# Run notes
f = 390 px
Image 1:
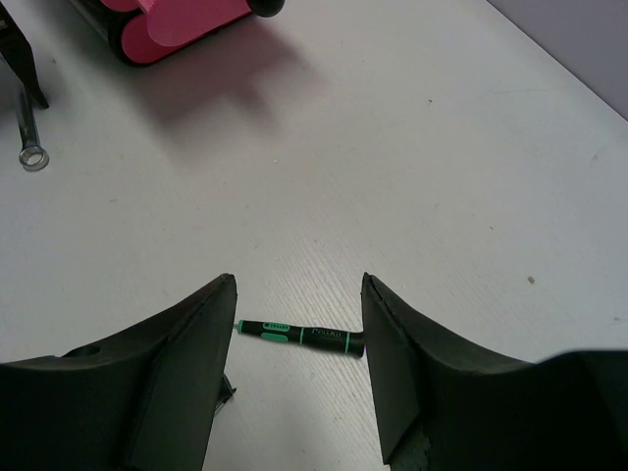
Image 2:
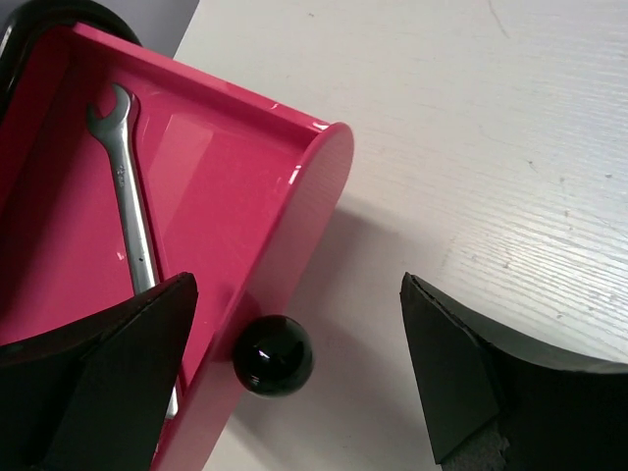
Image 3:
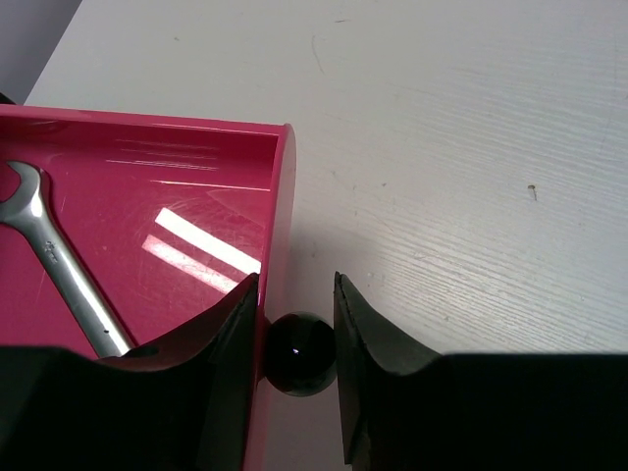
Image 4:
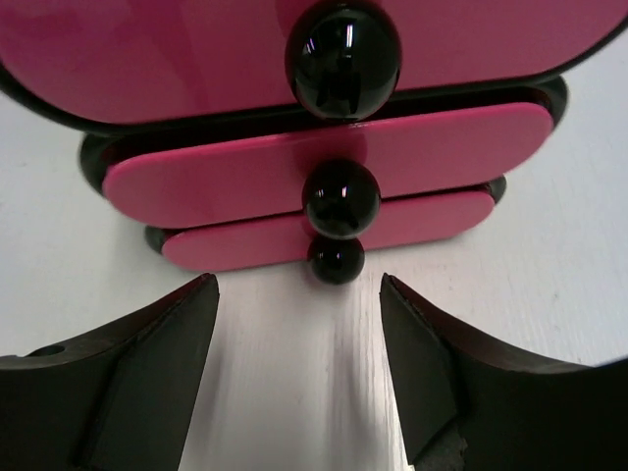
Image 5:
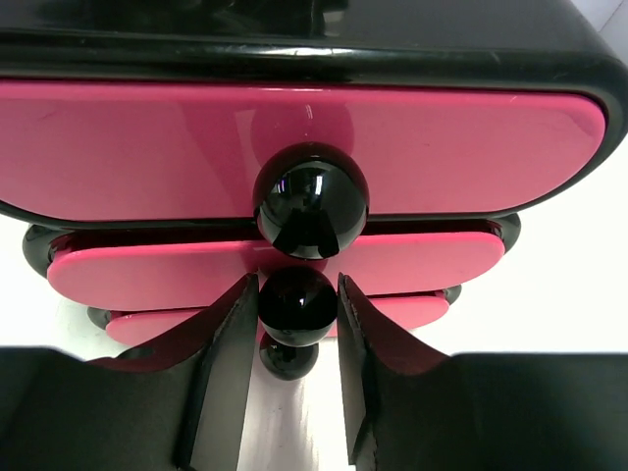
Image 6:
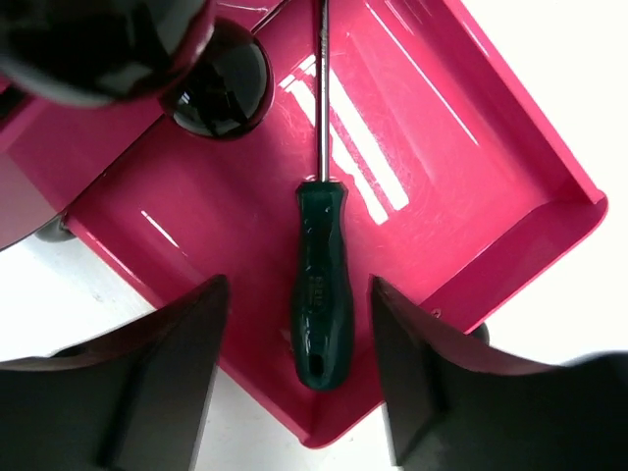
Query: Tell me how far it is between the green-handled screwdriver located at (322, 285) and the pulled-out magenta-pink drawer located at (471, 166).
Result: Around 9.5 cm
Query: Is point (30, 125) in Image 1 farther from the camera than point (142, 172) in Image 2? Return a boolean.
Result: True
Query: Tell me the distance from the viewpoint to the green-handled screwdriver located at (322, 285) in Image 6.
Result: Around 17.3 cm
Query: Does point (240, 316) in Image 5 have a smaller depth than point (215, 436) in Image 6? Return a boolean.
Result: True
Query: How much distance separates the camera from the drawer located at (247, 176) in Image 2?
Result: Around 17.1 cm
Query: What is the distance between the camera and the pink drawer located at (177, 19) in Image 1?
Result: Around 27.4 cm
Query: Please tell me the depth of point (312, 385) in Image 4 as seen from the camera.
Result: Around 20.7 cm
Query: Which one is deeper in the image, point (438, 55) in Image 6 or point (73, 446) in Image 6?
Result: Point (438, 55) in Image 6
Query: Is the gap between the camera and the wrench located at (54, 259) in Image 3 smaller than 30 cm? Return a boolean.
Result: True
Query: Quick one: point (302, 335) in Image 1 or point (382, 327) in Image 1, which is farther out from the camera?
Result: Point (302, 335) in Image 1
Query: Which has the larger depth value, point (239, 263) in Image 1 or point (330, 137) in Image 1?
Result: Point (330, 137) in Image 1
